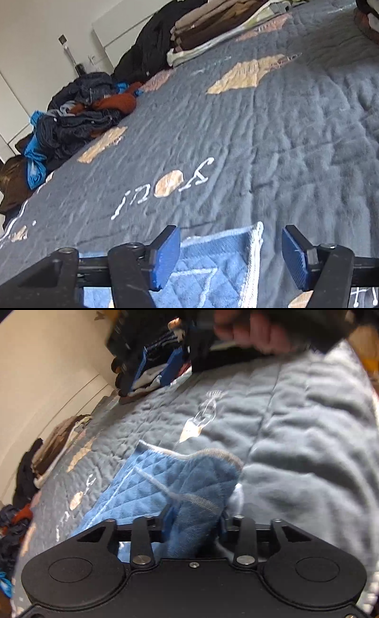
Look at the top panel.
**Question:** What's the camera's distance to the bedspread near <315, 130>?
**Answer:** The camera is separated from the bedspread near <315, 130> by 39.0 cm.

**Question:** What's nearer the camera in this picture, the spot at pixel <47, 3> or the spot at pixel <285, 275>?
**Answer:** Of the spot at pixel <285, 275> and the spot at pixel <47, 3>, the one nearer the lens is the spot at pixel <285, 275>.

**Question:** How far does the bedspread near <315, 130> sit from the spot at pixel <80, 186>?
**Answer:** The vector from the spot at pixel <80, 186> to the bedspread near <315, 130> has a length of 60.9 cm.

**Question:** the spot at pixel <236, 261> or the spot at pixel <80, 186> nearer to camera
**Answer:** Comparing the spot at pixel <236, 261> with the spot at pixel <80, 186>, the nearer to the camera is the spot at pixel <236, 261>.

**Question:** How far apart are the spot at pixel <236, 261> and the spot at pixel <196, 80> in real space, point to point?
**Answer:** Measured in 3D, the distance from the spot at pixel <236, 261> to the spot at pixel <196, 80> is 81.9 cm.

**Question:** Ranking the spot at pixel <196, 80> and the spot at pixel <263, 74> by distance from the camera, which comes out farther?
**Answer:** Seen from the camera, of the spot at pixel <196, 80> and the spot at pixel <263, 74> the further one is the spot at pixel <196, 80>.

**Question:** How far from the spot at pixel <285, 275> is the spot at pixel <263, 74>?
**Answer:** The actual distance between the spot at pixel <263, 74> and the spot at pixel <285, 275> is close to 56.7 cm.

